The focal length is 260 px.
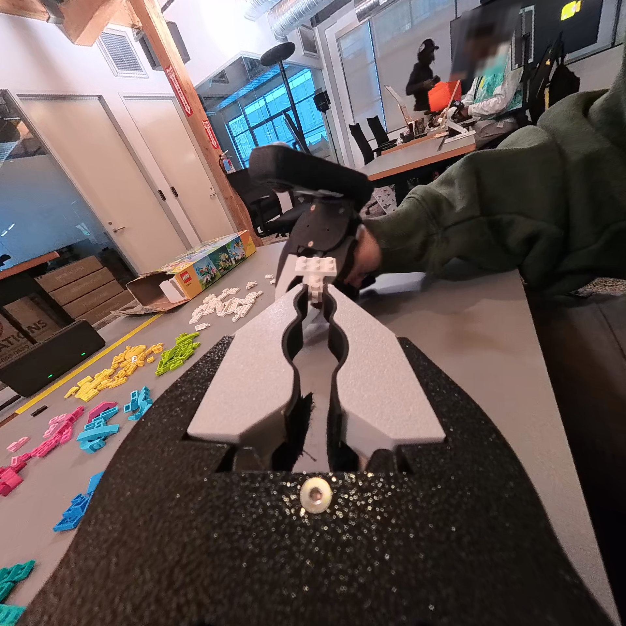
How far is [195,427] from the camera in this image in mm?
65

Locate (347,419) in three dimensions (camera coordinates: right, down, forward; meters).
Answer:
(0.009, 0.028, 0.069)

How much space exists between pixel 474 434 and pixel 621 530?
130 mm

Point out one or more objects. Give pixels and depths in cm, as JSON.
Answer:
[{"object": "green sleeve", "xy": [491, 216], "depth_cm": 25.3}, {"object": "grey table", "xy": [440, 338], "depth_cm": 22.3}, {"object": "small white lego assembly", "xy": [315, 269], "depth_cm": 15.3}, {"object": "open lego box", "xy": [203, 271], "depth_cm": 57.6}]

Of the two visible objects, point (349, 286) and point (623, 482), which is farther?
point (349, 286)

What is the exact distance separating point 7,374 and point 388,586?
0.571 meters

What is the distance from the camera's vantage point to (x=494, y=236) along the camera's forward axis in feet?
0.849

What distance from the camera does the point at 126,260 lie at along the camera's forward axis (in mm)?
3621

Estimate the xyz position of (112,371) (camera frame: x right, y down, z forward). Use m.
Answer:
(-0.284, 0.083, 0.373)

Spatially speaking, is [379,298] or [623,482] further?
[379,298]

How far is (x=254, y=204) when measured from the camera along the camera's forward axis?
2.526m

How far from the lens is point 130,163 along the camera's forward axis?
3722 mm

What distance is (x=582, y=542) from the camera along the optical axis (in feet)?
0.343

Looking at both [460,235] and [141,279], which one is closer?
[460,235]

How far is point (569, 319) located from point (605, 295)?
0.122 feet

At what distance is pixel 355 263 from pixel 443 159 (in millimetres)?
1447

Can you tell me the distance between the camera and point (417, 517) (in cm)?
4.7

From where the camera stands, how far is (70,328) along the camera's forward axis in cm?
44.4
